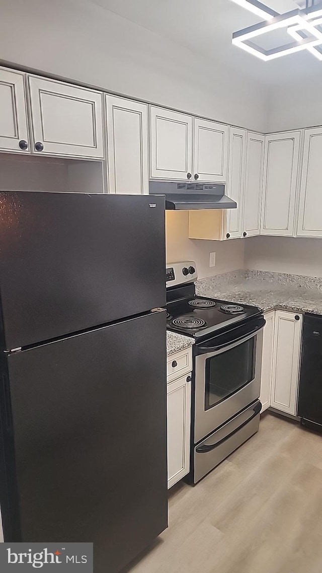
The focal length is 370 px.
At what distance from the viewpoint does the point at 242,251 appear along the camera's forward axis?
3670 mm

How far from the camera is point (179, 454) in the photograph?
215cm

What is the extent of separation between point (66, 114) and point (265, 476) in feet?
7.77

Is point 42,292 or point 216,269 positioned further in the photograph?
point 216,269

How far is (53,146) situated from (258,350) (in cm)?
190

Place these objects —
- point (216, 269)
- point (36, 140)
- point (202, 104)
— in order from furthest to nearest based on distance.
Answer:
point (216, 269)
point (202, 104)
point (36, 140)

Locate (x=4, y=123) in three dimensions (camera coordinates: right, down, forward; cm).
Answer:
(-62, -65, 149)

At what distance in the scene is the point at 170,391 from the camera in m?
2.00

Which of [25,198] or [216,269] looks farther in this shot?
[216,269]

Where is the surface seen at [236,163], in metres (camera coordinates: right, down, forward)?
(0.56, -0.92, 2.80)

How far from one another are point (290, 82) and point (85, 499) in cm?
315

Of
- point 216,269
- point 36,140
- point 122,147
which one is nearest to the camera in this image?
point 36,140

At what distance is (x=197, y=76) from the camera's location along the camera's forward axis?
2.36 meters

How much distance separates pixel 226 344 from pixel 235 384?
0.39 m

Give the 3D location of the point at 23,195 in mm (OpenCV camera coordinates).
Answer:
(-421, -279, 1150)

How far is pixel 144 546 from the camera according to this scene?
1781 mm

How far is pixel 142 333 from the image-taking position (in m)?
1.58

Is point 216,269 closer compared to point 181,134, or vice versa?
point 181,134

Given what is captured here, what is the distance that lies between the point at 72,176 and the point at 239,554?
2.12 metres

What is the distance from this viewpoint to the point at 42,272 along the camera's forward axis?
121 centimetres

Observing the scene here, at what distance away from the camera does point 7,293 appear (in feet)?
3.75

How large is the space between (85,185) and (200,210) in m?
1.18

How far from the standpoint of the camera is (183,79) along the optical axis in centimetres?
227
